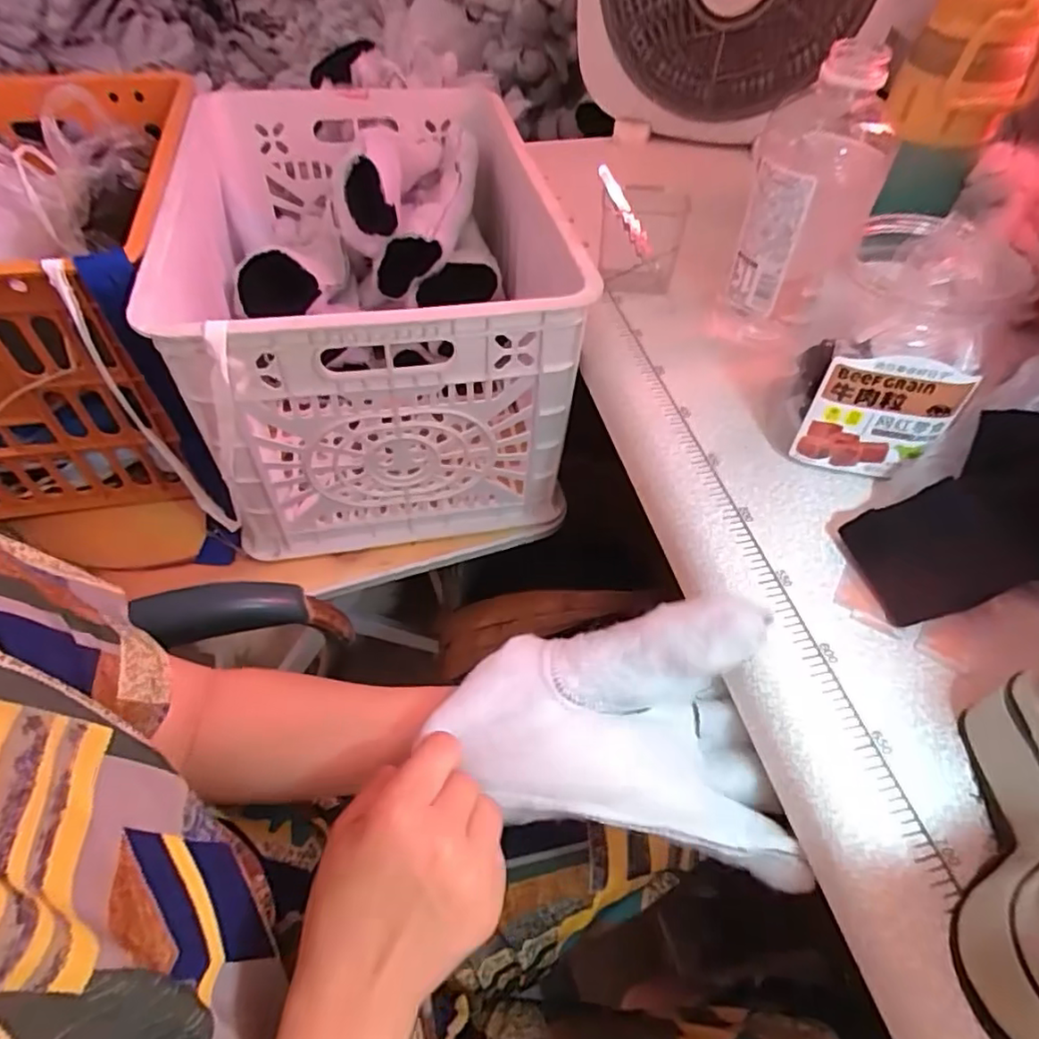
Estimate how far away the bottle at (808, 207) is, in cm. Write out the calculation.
Edges: (865, 42), (748, 337)
Real size ≈ 23.3 cm
Size in the image = √((865 - 748)² + (337 - 42)²) = 317 px
Focal length ≈ 620 px
Depth = focal length × real size / size in the image = 620 × 23.3 / 317 = 45.6 cm
